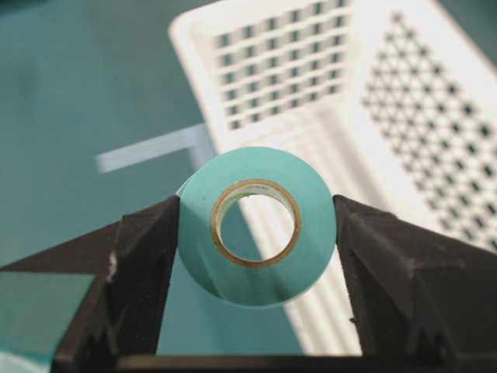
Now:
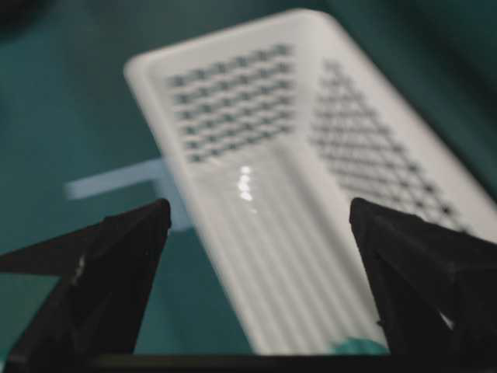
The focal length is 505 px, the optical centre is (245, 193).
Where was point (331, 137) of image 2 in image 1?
[388, 100]
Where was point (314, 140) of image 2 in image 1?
[369, 104]
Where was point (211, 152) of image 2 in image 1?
[253, 118]
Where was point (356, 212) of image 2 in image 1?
on the gripper
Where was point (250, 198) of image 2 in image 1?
hidden
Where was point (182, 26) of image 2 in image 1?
out of view
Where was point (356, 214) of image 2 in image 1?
on the gripper
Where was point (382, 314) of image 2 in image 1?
on the gripper
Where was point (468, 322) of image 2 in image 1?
on the gripper
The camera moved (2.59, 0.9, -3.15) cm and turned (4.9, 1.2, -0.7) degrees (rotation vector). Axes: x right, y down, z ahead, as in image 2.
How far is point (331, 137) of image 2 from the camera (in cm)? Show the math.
In image 1: (388, 100)
Lens distortion: small
Corrected for the turn = (388, 100) rotated by (-4.9, -1.2, 0.7) degrees = (376, 146)
Disparity in x = 376 - 331 = 45 px
Pixels from centre = 376 - 245 = 131 px
Depth = (focal length * move right - pixels from centre * move ahead) / disparity = (505 * 2.59 - 131 * (-3.15)) / 45 = (1307.95 - (-412.65)) / 45 = 1720.6 / 45 = 38.2 cm
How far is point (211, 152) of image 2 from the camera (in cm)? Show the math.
In image 1: (253, 118)
Lens distortion: small
Corrected for the turn = (253, 118) rotated by (-4.9, -1.2, 0.7) degrees = (243, 162)
Disparity in x = 243 - 211 = 32 px
Pixels from centre = 243 - 245 = -2 px
Depth = (focal length * move right - pixels from centre * move ahead) / disparity = (505 * 2.59 - (-2) * (-3.15)) / 32 = (1307.95 - 6.3) / 32 = 1301.65 / 32 = 40.7 cm
